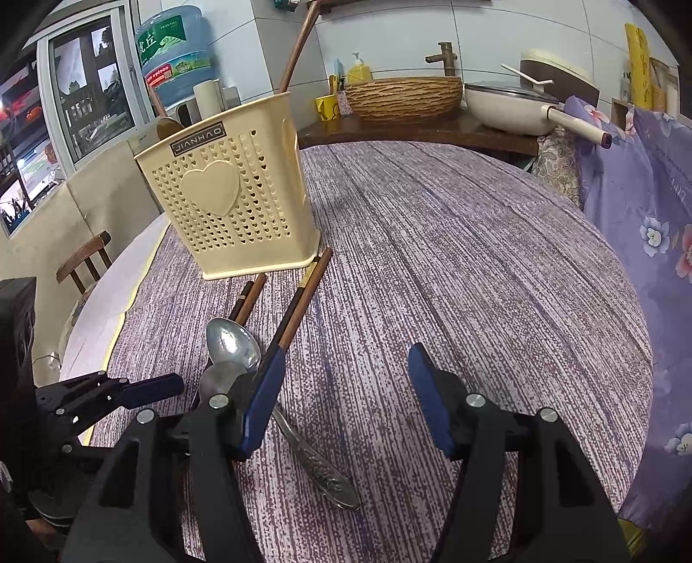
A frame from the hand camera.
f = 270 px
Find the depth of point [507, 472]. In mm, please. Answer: 93 millimeters.
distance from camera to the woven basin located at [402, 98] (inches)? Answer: 23 inches.
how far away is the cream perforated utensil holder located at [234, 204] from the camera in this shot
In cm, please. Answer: 20 centimeters.
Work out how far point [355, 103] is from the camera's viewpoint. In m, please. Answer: 0.67 meters.
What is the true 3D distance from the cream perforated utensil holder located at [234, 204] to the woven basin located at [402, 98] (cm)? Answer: 61 centimeters.
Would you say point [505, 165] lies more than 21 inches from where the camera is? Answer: No.
